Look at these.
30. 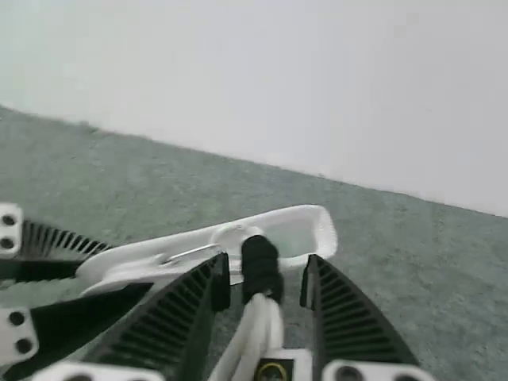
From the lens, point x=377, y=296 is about 0.35 m away.
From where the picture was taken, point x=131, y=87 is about 0.52 m away.
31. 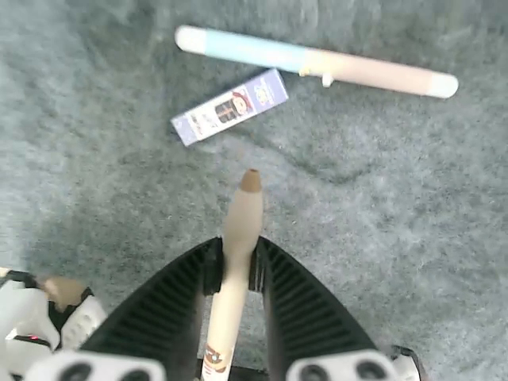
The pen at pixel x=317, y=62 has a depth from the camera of 0.17 m.
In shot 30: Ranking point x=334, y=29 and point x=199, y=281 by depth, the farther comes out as point x=334, y=29.
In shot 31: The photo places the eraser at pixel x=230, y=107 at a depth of 0.19 m.
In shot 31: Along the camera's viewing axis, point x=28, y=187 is 0.22 m out.
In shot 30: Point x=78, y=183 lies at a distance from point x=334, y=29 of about 0.38 m.
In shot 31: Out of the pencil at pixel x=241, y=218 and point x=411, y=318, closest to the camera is the pencil at pixel x=241, y=218.
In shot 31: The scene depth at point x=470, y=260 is 0.24 m.
